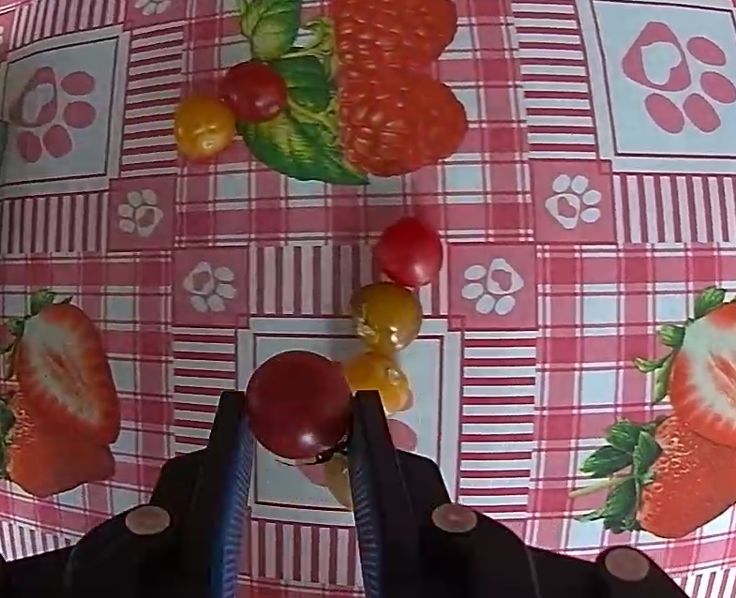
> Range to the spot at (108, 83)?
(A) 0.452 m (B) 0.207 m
(B) 0.207 m
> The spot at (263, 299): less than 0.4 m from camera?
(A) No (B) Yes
(B) Yes
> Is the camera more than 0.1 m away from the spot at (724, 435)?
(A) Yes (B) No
(A) Yes
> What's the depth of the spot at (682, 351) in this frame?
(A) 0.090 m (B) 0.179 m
(B) 0.179 m
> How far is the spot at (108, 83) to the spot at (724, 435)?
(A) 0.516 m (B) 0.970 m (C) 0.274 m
(C) 0.274 m
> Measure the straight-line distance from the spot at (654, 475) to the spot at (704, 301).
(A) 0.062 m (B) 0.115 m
(A) 0.062 m
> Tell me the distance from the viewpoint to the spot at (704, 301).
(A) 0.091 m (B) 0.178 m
(B) 0.178 m
